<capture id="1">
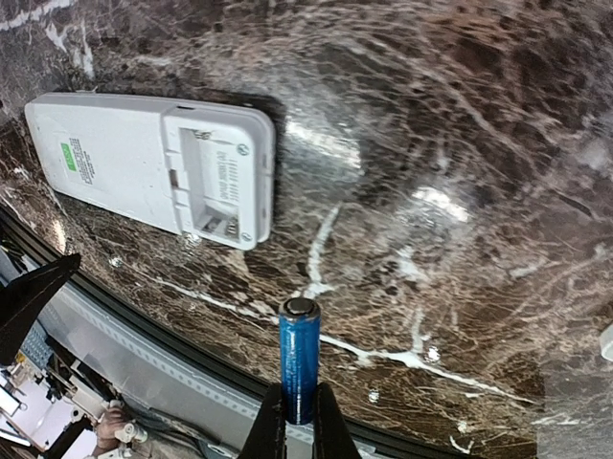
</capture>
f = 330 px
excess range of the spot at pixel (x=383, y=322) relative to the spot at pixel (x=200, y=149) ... 4.1 cm
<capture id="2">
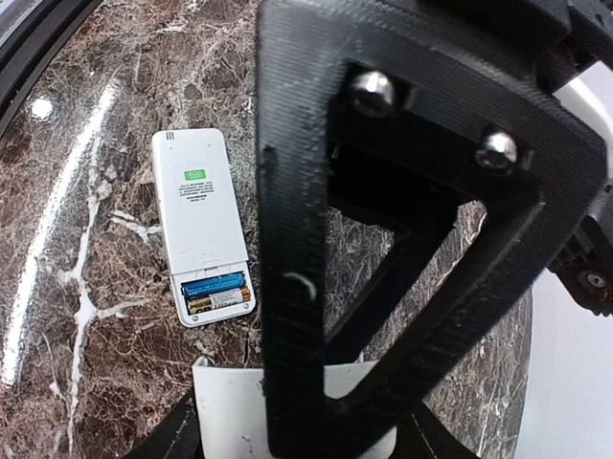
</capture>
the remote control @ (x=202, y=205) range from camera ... 21.5 cm
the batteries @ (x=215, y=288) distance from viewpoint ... 20.9 cm
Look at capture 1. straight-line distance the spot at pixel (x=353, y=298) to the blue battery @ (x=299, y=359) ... 7.0 cm
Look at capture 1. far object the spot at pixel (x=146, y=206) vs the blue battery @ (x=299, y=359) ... the spot at pixel (x=146, y=206)
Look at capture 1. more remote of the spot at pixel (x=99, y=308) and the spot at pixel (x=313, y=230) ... the spot at pixel (x=99, y=308)
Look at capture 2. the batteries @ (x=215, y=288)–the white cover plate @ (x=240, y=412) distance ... 14.1 cm
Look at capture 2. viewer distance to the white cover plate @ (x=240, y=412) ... 7.4 cm
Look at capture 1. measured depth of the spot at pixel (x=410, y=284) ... 12.7 cm
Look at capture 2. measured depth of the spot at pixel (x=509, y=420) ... 36.3 cm
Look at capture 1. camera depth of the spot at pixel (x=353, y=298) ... 14.4 cm
